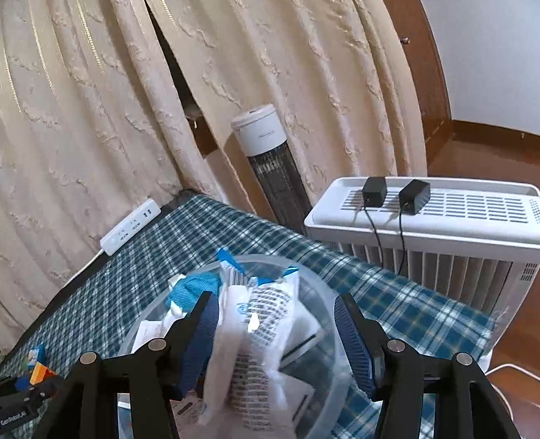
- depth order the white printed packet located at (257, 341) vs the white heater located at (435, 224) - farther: the white heater
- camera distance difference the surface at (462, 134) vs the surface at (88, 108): 127.5 centimetres
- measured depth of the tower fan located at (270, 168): 63.9 centimetres
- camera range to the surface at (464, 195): 39.4 centimetres
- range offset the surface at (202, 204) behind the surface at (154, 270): 14.1 centimetres
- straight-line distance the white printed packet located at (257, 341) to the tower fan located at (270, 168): 55.3 centimetres
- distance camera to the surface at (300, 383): 13.2 centimetres
